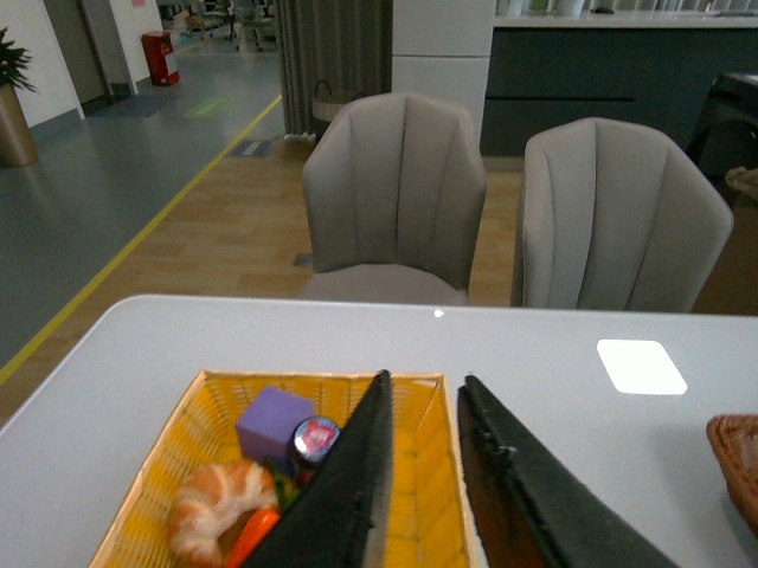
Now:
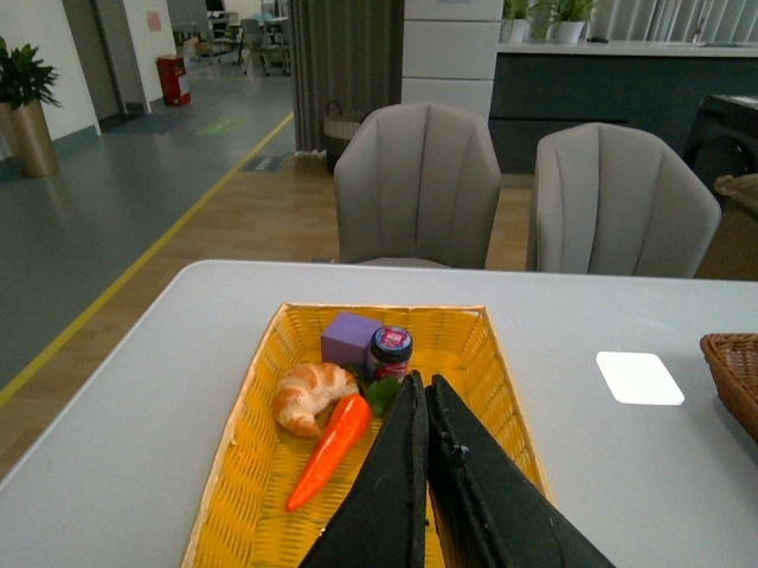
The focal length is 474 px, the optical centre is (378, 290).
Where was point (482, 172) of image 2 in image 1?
[465, 175]
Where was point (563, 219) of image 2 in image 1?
[554, 231]
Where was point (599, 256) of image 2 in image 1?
[595, 269]
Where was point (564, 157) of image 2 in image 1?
[555, 160]
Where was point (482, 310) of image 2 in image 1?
[440, 380]
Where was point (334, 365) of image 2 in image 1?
[250, 462]
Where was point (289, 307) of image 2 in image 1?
[208, 375]
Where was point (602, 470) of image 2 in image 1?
out of view
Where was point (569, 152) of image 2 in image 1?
[561, 153]
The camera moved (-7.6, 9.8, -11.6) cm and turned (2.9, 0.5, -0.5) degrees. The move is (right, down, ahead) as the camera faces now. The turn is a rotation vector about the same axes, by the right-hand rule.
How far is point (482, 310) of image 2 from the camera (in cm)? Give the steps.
Match in image 1: (440, 380)
Lens distortion: small
Corrected for the turn = (440, 380) rotated by (-2.9, -0.5, 0.5) degrees = (436, 406)
Parallax in y = 406 − 310 = 96 px
Pixels from centre = 406 − 290 = 116 px
Depth = (focal length × move down − pixels from centre × move ahead) ÷ parallax = (474 × 9.8 − 116 × (-11.6)) ÷ 96 = (4645.2 − (-1345.6)) ÷ 96 = 5990.8 ÷ 96 = 62.4 cm
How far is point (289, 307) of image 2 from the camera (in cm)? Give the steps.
Match in image 1: (208, 375)
Lens distortion: small
Corrected for the turn = (208, 375) rotated by (-2.9, -0.5, 0.5) degrees = (201, 399)
Parallax in y = 399 − 307 = 92 px
Pixels from centre = 399 − 290 = 109 px
Depth = (focal length × move down − pixels from centre × move ahead) ÷ parallax = (474 × 9.8 − 109 × (-11.6)) ÷ 92 = (4645.2 − (-1264.4)) ÷ 92 = 5909.6 ÷ 92 = 64.2 cm
